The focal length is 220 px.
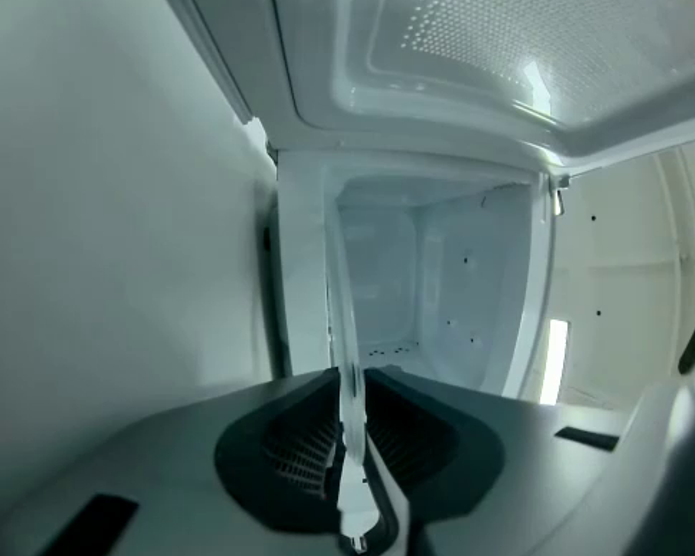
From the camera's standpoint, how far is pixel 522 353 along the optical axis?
0.17m

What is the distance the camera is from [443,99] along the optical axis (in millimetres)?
73

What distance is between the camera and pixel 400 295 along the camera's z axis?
42.3 centimetres

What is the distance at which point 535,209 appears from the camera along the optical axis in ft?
0.47

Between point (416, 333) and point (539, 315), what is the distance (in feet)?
0.91

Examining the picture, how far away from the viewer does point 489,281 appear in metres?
0.23

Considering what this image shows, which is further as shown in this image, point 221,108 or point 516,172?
point 516,172

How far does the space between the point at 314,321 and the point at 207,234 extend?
8.3 centimetres

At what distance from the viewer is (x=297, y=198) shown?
0.12 m

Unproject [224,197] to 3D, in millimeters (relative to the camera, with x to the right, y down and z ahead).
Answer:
(-64, -41, 99)

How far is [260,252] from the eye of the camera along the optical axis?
151 mm

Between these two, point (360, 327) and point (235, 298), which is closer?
point (235, 298)

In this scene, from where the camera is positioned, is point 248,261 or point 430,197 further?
point 430,197

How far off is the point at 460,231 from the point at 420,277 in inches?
5.70

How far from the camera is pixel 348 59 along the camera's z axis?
0.05 m

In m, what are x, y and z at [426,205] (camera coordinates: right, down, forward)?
(0.133, -0.122, 0.338)

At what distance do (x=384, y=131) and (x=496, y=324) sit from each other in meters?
0.22
